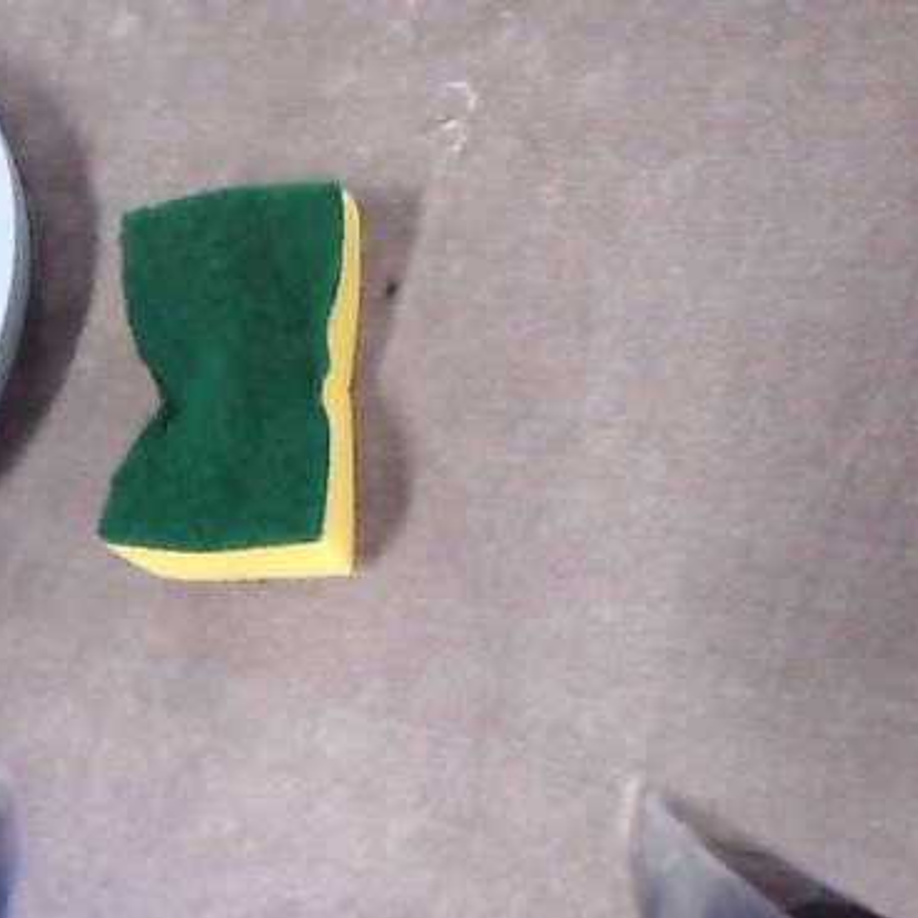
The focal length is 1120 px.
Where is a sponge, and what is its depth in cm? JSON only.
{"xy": [243, 275], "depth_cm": 29.5}
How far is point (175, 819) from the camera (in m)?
0.31
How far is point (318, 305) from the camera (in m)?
0.29
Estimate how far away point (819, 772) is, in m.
0.25
